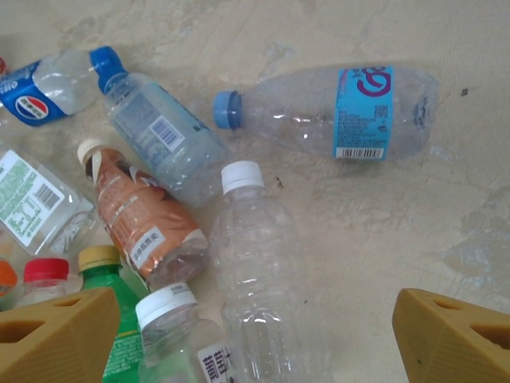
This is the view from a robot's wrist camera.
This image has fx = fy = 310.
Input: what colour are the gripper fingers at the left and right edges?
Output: The gripper fingers are a yellowish-brown colour.
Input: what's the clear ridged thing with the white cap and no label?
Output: a plastic bottle
Input: Can you estimate how wide the blue label at <343, 99> actually is? No need to be exact. Use a full sentence.
Output: A gripper closing on the blue label at <343, 99> needs an opening of about 4 centimetres.
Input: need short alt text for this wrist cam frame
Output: Empty plastic bottles on a pale floor
Input: How long is the blue label at <343, 99> from one end to the other? No need to be exact. Use a full sentence.
Output: A ruler laid along the blue label at <343, 99> would read about 6 centimetres.
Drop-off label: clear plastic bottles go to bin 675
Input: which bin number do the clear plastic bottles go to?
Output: bin 675
